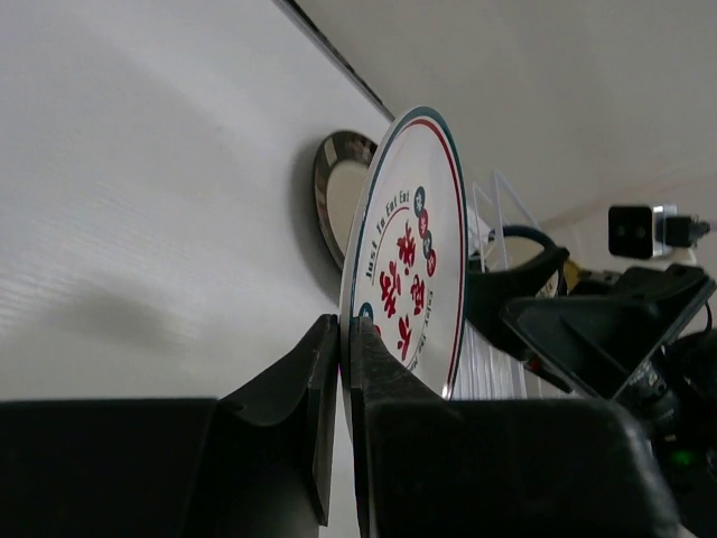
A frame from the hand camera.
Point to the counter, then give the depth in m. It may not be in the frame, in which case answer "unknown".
(x=136, y=168), 0.307 m
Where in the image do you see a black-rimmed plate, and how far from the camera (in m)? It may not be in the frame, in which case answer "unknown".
(x=337, y=196), 0.487 m
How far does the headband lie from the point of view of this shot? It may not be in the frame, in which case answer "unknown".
unknown
